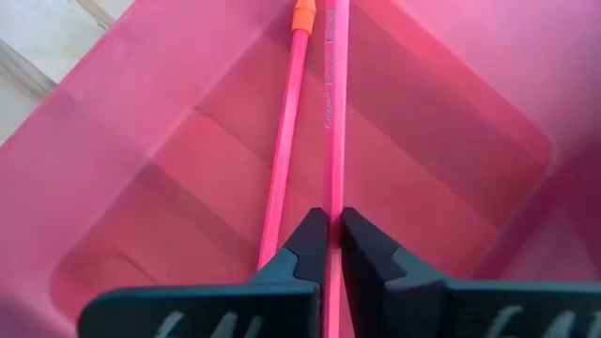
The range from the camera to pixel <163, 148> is 6.0 in.
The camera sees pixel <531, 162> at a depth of 6.5 in.
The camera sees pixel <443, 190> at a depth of 6.4 in.
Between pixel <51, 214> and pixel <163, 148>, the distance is 2.5 in.
